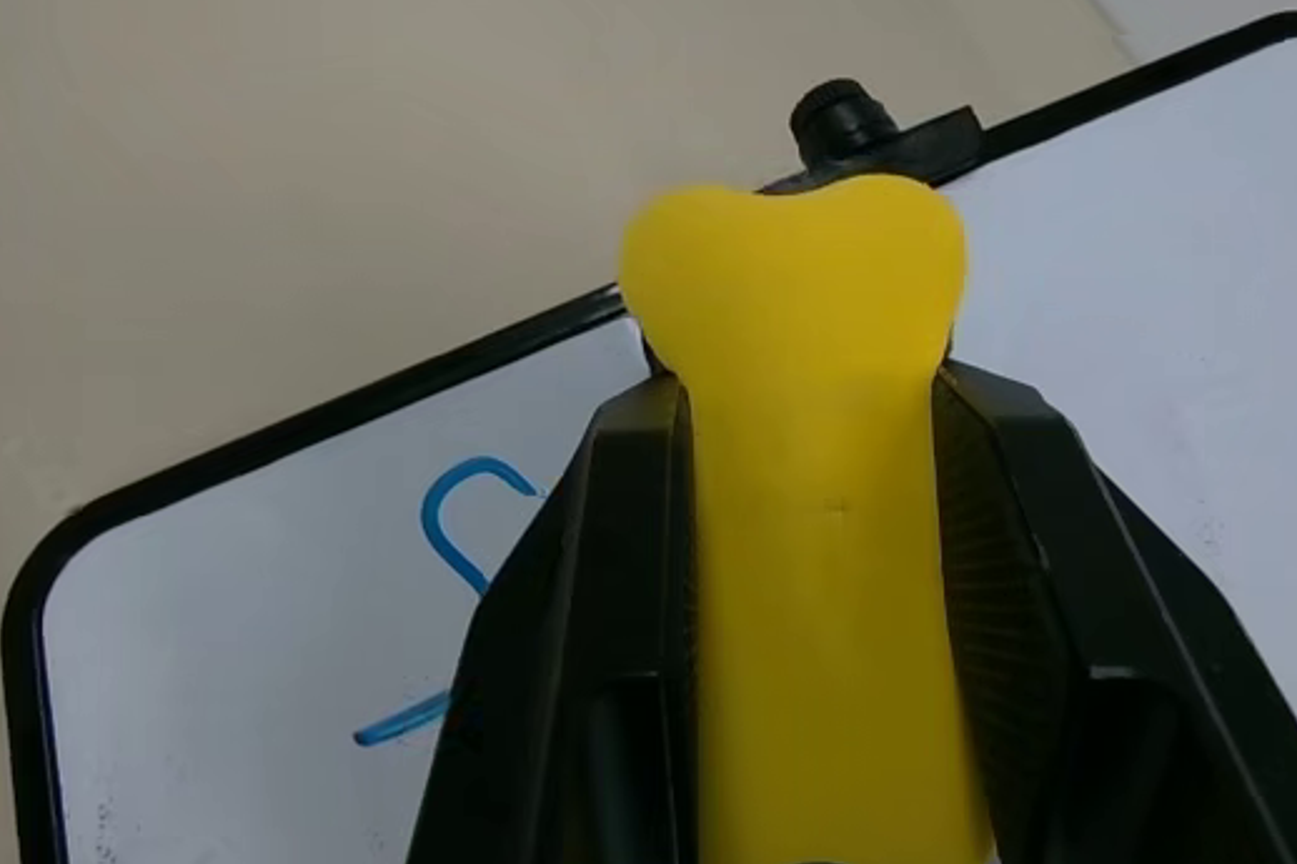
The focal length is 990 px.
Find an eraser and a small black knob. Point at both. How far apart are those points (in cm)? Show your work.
Eraser: pixel (809, 469), depth ~ 9.2 cm
Small black knob: pixel (842, 116), depth ~ 13.1 cm
Gap in the image plane ~ 4.1 cm
Depth gap = 13.1 - 9.2 = 3.9 cm
Straight-line distance = sqrt(gap in the image plane**2 + depth gap**2) = sqrt(4.1**2 + 3.9**2) = 5.7 cm
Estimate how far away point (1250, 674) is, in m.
0.063
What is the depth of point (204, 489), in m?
0.113
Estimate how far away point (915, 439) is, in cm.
9.2
